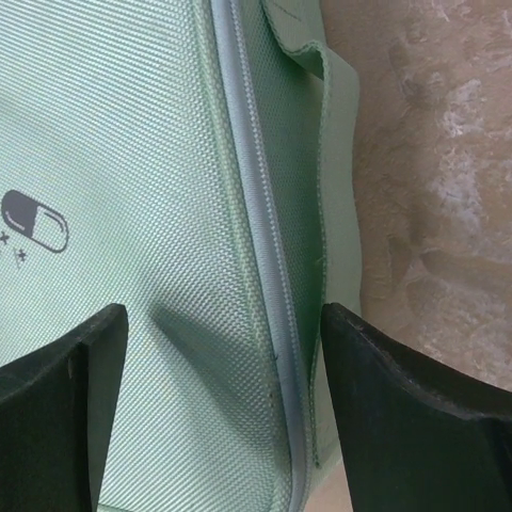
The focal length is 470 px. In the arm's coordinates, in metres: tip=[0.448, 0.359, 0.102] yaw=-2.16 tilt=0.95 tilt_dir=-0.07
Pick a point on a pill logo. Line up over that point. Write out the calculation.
Pill logo: at (32, 219)
Going straight down, the gripper lands at: (223, 310)
Gap right in the image ≈ -0.087 m
Gap up in the image ≈ 0.029 m
Image right, in the arm's axes = (cos(yaw), sin(yaw)) = (cos(-2.16), sin(-2.16)) = (-0.556, -0.831)
Image up, in the arm's axes = (-sin(yaw), cos(yaw)) = (0.831, -0.556)
Move = gap right · image right + gap up · image up = -0.087 · (-0.556, -0.831) + 0.029 · (0.831, -0.556) = (0.072, 0.056) m
Goal = tip + move = (0.448, 0.359) + (0.072, 0.056) = (0.520, 0.415) m
Length of the move = √(0.072² + 0.056²) = 0.091 m
Lined up before moving (within 0.02 m)? 0.091 ≥ 0.02, so no
